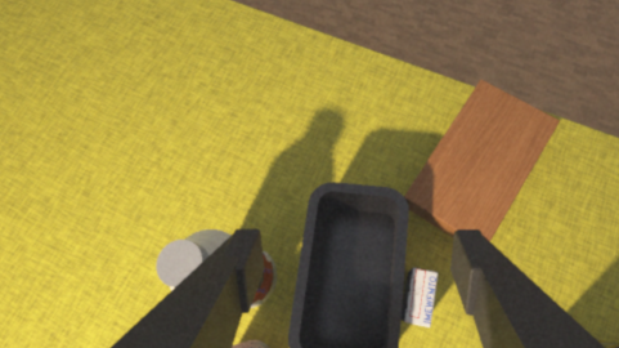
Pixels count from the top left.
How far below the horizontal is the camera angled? 70°
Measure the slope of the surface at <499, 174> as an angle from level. 0°
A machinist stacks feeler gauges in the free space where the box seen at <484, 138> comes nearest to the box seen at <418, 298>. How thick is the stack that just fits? 45 mm
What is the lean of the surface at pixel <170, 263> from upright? 90°
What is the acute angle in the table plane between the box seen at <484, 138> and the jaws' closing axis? 56°
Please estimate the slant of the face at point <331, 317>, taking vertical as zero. 90°
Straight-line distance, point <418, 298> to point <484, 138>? 166 mm
